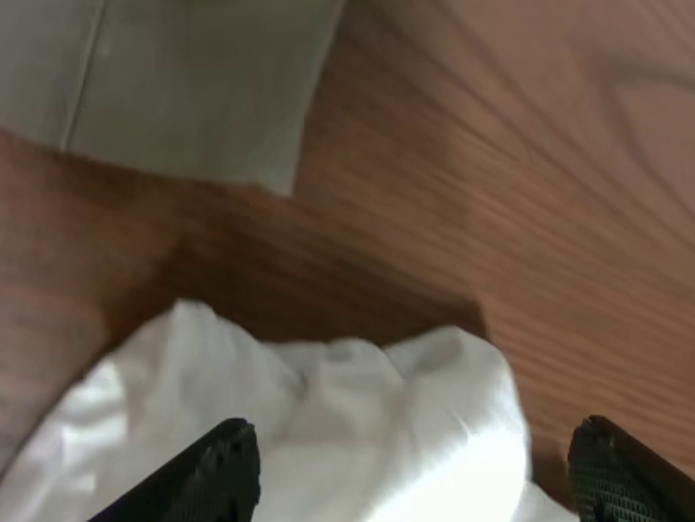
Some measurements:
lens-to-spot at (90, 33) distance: 13 centimeters
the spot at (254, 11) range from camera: 15 centimeters
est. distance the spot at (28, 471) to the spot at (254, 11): 13 centimeters
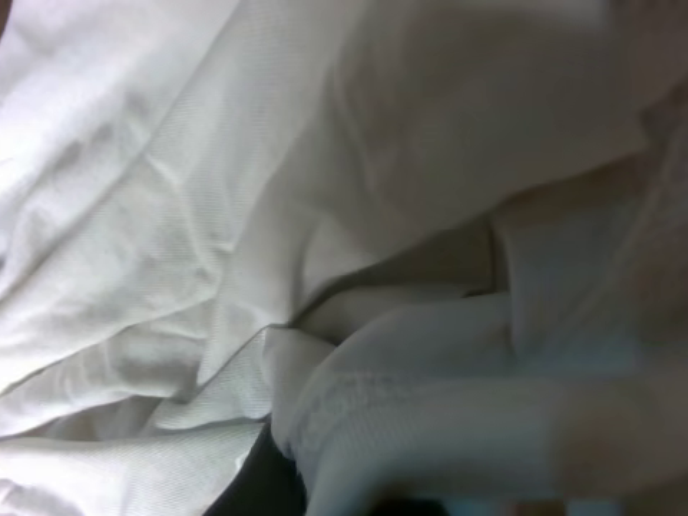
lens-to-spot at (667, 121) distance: 7 centimeters
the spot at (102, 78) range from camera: 12 centimeters
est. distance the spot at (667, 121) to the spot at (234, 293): 9 centimeters
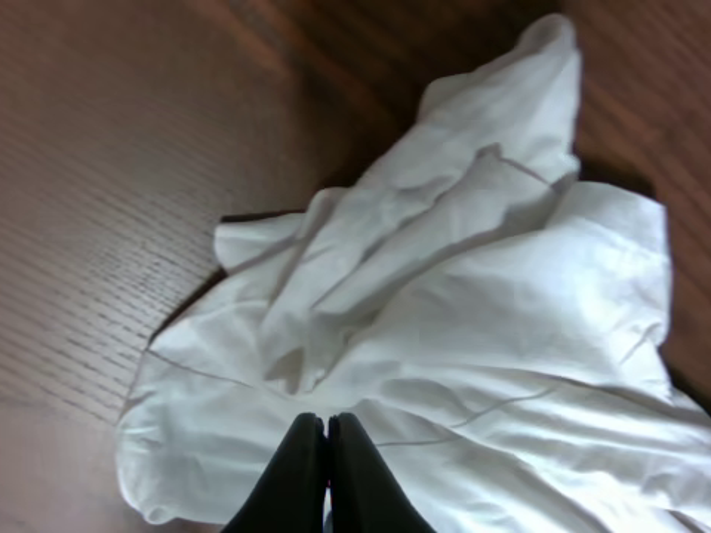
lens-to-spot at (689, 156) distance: 23 centimeters
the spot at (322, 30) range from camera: 19 centimeters
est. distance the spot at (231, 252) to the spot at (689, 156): 22 centimeters
